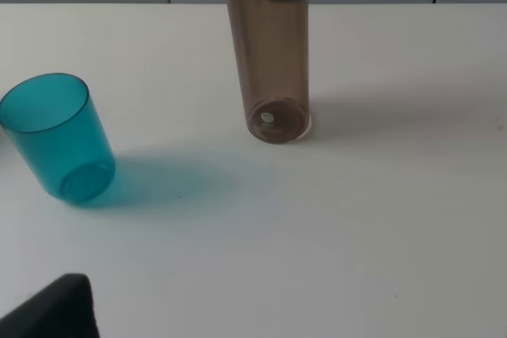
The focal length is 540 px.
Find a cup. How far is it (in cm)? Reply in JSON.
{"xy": [74, 153], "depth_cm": 43.1}
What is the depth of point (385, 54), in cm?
59.0
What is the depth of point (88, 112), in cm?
43.0
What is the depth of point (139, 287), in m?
0.414
